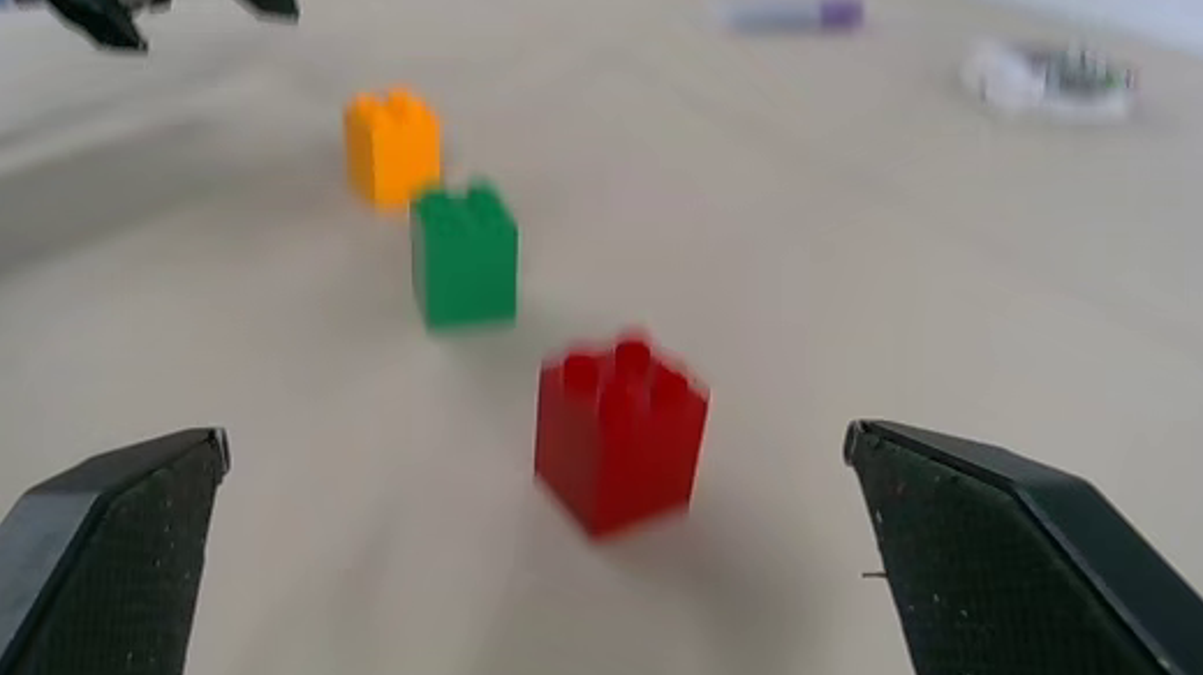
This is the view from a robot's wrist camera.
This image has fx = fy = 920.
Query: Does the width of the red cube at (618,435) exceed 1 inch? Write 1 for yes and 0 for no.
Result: 1
